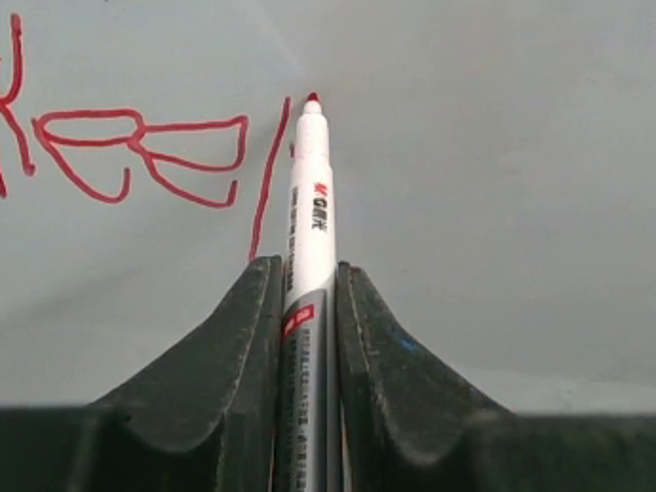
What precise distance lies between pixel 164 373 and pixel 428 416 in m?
0.03

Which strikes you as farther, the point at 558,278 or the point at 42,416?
the point at 558,278

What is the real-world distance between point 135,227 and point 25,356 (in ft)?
0.20

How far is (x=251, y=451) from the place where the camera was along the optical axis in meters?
0.08

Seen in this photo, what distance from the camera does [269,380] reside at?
100 mm

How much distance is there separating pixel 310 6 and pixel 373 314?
8.9cm

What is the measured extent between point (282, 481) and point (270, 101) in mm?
114

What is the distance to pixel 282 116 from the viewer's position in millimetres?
193

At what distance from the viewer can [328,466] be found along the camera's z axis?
99mm

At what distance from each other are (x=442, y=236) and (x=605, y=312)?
10.3 centimetres

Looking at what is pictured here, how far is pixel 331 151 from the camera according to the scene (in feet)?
0.68

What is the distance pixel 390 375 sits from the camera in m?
0.09

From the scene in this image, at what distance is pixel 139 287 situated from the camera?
22.6 cm

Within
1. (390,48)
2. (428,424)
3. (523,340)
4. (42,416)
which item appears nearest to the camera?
(42,416)

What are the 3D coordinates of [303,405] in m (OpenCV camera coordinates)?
(-0.003, 0.022, 0.106)

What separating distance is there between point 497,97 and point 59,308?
0.466 feet

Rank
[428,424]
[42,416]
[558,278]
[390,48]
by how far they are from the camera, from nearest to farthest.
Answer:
[42,416]
[428,424]
[390,48]
[558,278]

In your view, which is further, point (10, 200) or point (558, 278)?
point (558, 278)

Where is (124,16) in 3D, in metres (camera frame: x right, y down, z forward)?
(-0.045, -0.051, 0.161)

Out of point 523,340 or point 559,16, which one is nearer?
point 559,16

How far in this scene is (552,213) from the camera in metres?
0.25

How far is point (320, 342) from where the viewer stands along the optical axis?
11.8 cm

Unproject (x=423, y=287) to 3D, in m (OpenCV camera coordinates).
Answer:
(0.033, 0.014, 0.263)
